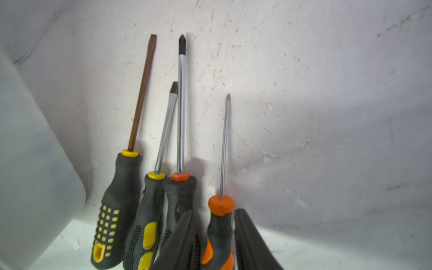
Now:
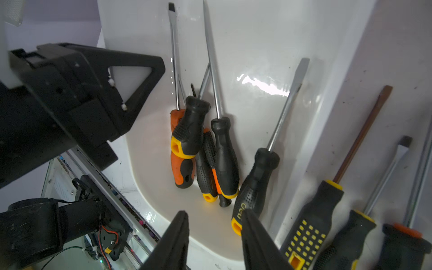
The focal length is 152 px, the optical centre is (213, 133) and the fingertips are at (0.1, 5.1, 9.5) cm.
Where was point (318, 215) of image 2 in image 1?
[109, 191]
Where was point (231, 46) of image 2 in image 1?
out of view
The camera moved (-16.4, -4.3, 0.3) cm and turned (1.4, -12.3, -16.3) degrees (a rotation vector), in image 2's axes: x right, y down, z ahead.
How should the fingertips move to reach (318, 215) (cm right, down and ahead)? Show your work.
Match in image 1: (109, 191)
Lens distortion: small
With the camera's turn undone = (109, 191) rotated by (-1.4, 12.3, 16.3) degrees = (140, 164)
Parallax in x = 140 − 318 = -178 px
Pixels from centre = 140 − 213 = -73 px
Depth = (focal length × move right − pixels from centre × move ahead) / parallax = (152 × (-16.4) − (-73) × 0.3) / (-178) = (-2492.8 − (-21.9)) / (-178) = -2470.9 / (-178) = 13.9 cm
Right of the camera ≈ 9.7 cm
Down from the camera ≈ 7.1 cm
Offset = (right, down, depth) − fingertips = (9.7, 7.1, 13.9) − (0.1, 5.1, 9.5) = (9.6, 2.0, 4.4) cm
Is that point where the fingertips would close? no
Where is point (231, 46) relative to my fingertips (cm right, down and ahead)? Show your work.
Match in image 1: out of view, so can't triangulate
Depth ≈ 14.8 cm
Right of the camera ≈ 1.8 cm
Down from the camera ≈ -7.9 cm
Offset = (right, down, depth) − fingertips = (1.8, -7.9, 14.8) − (0.1, 5.1, 9.5) = (1.7, -13.0, 5.3) cm
Is that point where the fingertips would close? no
